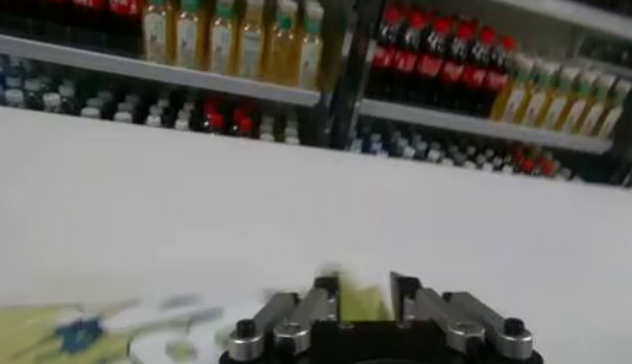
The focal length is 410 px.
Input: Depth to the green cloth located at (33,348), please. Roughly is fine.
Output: about 10in
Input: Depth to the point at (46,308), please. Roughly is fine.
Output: about 11in
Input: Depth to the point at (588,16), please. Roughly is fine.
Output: about 42in
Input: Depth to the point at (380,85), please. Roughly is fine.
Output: about 43in
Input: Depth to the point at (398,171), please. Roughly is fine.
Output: about 22in
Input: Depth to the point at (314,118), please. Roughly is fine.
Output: about 42in
